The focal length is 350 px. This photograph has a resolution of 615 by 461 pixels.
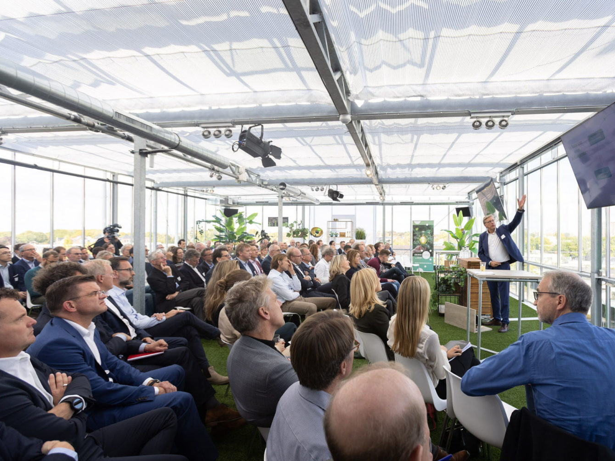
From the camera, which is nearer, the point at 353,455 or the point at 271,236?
the point at 353,455

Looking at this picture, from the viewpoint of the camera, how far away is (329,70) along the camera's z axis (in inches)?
129

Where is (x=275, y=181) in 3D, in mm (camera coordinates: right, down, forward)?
(-1007, -1594, 11329)

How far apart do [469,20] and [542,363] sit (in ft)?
8.56

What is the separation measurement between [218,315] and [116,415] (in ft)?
5.56

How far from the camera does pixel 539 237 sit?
306 inches

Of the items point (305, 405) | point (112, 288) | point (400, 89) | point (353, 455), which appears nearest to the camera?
point (353, 455)

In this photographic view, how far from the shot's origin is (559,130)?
5.74m

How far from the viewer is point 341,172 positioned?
411 inches

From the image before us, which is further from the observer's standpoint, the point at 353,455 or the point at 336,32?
the point at 336,32

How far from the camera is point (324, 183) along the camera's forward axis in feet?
36.9

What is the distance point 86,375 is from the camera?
206cm

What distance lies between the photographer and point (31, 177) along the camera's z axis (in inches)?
357

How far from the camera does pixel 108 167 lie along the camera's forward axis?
33.6 ft

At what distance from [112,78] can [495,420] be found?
467cm

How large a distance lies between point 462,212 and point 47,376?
14.7 meters

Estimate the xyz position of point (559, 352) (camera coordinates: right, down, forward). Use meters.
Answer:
(1.09, 0.53, 1.45)

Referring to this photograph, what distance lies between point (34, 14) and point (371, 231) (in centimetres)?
1732

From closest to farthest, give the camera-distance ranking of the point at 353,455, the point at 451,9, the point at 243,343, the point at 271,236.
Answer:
the point at 353,455, the point at 243,343, the point at 451,9, the point at 271,236

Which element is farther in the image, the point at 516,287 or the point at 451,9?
the point at 516,287

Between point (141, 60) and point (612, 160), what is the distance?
486cm

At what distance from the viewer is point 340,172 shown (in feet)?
34.2

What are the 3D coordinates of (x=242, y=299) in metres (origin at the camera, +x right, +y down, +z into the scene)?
(-0.37, 0.40, 2.03)
